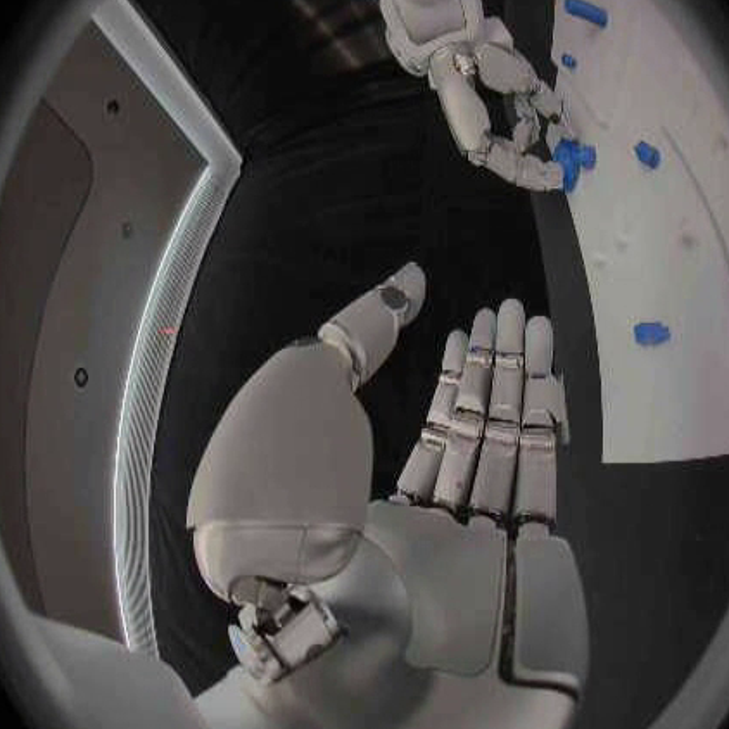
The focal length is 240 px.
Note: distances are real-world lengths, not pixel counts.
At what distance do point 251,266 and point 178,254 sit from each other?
25.34 inches

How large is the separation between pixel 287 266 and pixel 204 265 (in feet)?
2.804

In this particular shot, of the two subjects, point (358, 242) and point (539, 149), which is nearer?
point (539, 149)

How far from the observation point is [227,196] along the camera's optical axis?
5.009 ft

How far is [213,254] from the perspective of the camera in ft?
4.257

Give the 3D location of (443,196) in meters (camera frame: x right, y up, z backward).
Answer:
(0.273, 0.485, -0.727)

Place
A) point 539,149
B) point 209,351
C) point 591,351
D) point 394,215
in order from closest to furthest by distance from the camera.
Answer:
point 591,351 → point 539,149 → point 394,215 → point 209,351

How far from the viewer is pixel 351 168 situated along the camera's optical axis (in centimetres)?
97.0

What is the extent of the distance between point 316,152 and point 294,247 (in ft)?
2.023

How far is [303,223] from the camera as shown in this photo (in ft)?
3.224

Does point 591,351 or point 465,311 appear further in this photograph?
point 465,311

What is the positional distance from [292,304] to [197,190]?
1290 millimetres

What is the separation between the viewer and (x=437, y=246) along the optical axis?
2.245 ft

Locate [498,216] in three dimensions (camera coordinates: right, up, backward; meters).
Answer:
(0.423, 0.384, -0.619)

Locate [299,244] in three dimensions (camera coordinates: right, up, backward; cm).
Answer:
(-28.3, 41.4, -94.7)

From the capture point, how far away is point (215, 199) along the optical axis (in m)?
1.449

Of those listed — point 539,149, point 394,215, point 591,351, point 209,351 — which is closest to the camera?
point 591,351

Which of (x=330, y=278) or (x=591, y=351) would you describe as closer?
(x=591, y=351)

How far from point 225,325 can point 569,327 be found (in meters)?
1.217

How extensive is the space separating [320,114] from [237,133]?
0.795 meters

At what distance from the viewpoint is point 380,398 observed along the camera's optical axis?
627 millimetres

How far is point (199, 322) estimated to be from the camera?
1.123 m

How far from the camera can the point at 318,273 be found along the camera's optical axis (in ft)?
2.787
